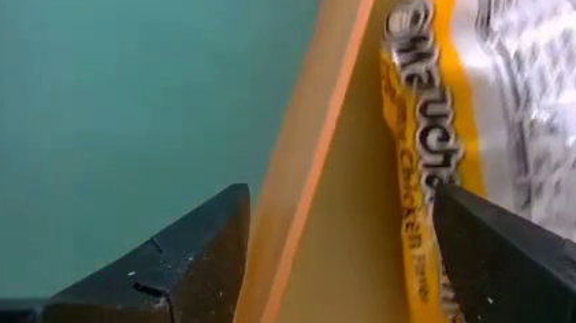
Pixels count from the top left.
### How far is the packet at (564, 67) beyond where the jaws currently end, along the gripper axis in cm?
0.7 cm

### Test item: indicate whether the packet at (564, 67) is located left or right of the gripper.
right

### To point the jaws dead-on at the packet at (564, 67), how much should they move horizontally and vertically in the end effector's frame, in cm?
right by 4.9 cm / up by 3.4 cm

